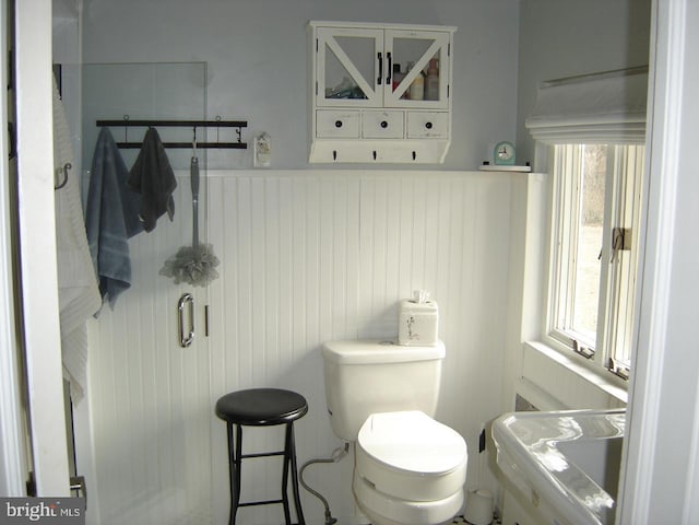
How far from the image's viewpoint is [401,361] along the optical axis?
2.80 metres

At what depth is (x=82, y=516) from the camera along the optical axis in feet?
3.62

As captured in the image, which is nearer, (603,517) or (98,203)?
(603,517)

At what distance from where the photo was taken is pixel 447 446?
8.14ft

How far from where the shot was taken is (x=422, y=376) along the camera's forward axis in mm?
2838

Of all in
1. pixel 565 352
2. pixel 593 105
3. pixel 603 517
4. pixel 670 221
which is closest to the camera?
pixel 670 221

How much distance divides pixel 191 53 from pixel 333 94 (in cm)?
62

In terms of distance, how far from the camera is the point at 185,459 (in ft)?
9.09

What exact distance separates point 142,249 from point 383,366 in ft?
3.65

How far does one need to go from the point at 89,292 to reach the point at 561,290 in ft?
6.29

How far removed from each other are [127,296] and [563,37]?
2.01 m

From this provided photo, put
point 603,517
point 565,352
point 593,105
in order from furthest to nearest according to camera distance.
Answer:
point 565,352 → point 593,105 → point 603,517

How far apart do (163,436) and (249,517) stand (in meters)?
0.60

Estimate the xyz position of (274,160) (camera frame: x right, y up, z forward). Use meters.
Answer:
(-0.33, 0.44, 2.81)

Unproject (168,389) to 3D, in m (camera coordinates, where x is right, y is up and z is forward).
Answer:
(-0.76, -0.54, 2.72)

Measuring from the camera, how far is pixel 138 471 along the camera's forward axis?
2691 mm

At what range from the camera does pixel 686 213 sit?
0.88 m

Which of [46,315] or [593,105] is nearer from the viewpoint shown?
[46,315]

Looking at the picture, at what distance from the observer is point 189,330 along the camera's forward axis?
2627mm

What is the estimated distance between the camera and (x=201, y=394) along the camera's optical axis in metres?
2.81

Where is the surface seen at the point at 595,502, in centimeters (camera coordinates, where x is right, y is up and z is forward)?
(50, -49, 132)

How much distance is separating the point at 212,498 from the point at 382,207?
1490 mm

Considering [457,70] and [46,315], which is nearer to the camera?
[46,315]
